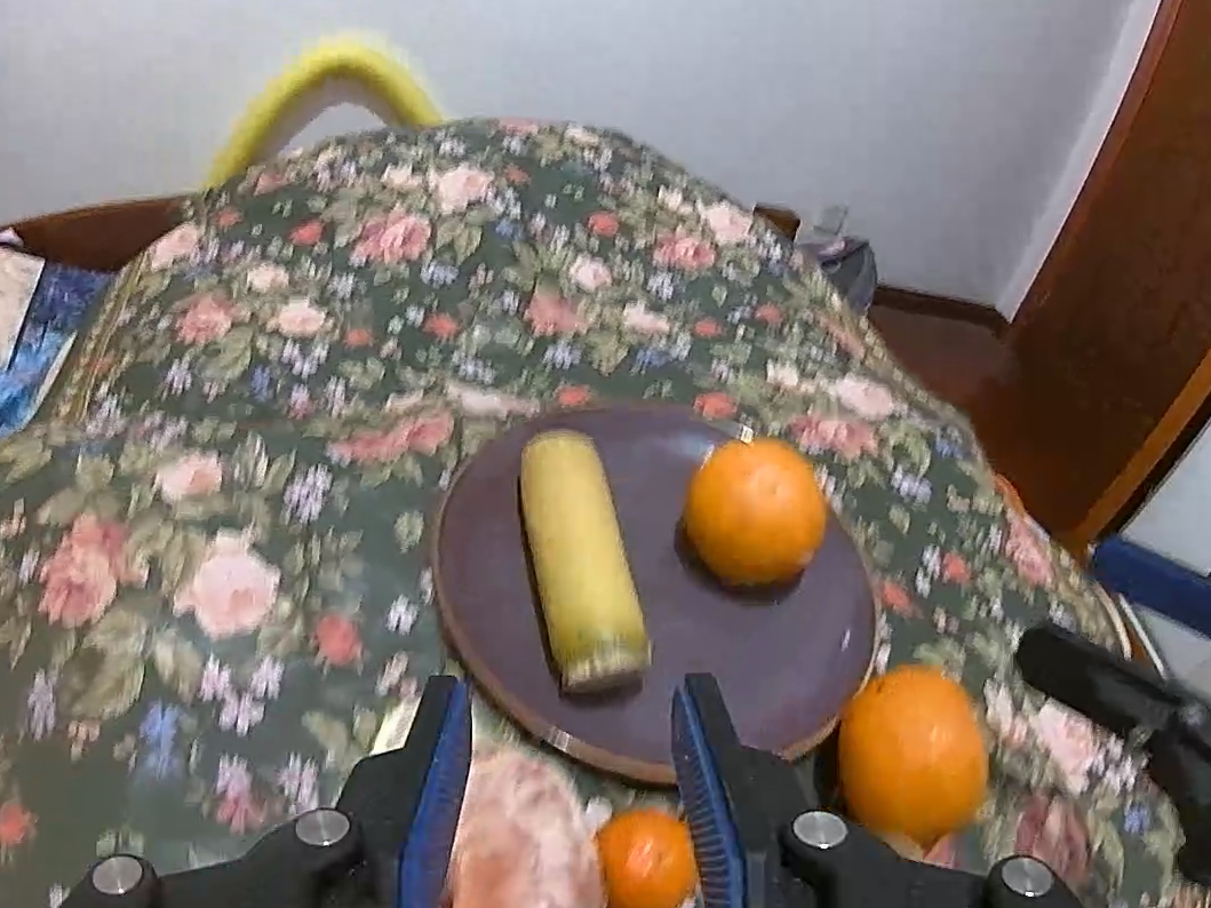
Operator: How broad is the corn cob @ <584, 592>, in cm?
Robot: 3.5
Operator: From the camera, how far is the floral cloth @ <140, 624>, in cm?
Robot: 22.3
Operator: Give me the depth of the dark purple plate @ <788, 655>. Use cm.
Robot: 28.0
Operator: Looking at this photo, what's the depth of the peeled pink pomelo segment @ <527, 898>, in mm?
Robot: 172
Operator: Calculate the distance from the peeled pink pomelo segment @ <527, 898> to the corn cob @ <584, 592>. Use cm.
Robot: 11.4
